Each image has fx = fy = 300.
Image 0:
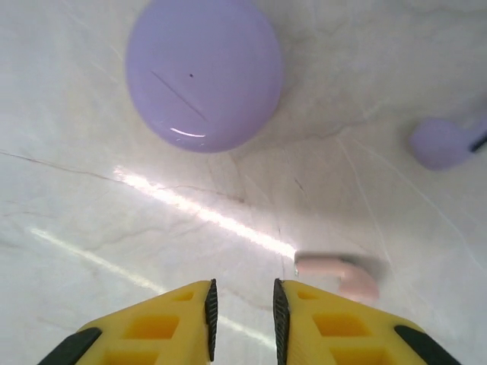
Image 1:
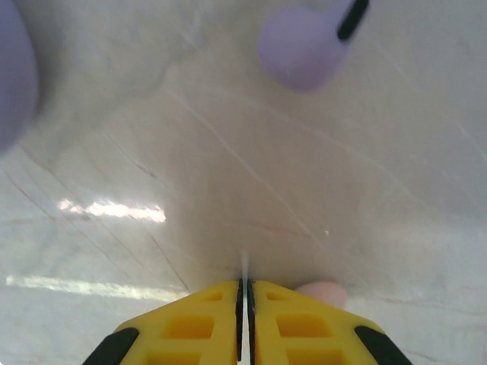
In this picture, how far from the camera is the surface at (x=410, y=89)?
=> approximately 7 cm
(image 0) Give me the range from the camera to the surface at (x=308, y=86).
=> approximately 10 cm
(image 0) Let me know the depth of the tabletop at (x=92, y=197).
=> approximately 13 cm
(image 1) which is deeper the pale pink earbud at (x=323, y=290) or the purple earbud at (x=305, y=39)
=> the pale pink earbud
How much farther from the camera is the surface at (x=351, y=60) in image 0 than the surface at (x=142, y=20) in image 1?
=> 3 cm
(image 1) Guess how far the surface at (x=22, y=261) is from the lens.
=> approximately 9 cm
